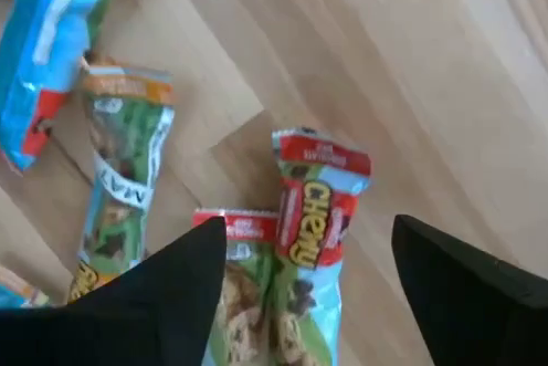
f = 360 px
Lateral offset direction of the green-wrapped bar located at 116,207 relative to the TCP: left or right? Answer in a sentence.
Aligning the TCP with the green-wrapped bar located at 116,207 requires a shift to the left.
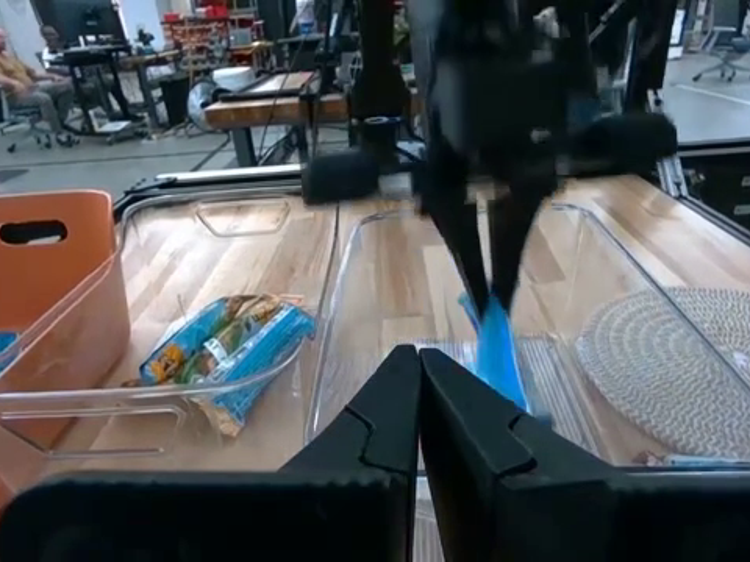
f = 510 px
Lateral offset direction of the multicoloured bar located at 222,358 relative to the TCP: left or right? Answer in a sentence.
Aligning the TCP with the multicoloured bar located at 222,358 requires a shift to the left.
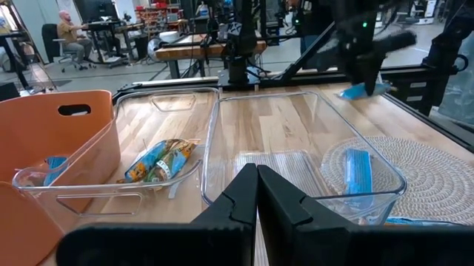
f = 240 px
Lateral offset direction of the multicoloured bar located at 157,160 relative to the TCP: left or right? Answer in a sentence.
Aligning the TCP with the multicoloured bar located at 157,160 requires a shift to the left.
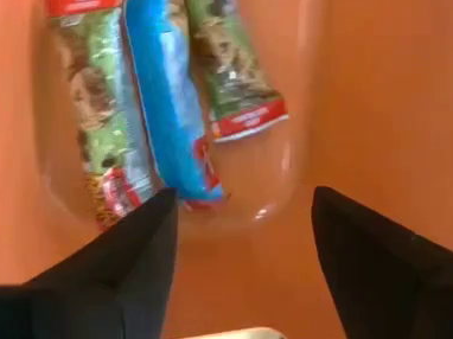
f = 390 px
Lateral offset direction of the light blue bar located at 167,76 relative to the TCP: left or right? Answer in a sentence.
Aligning the TCP with the light blue bar located at 167,76 requires a shift to the left.
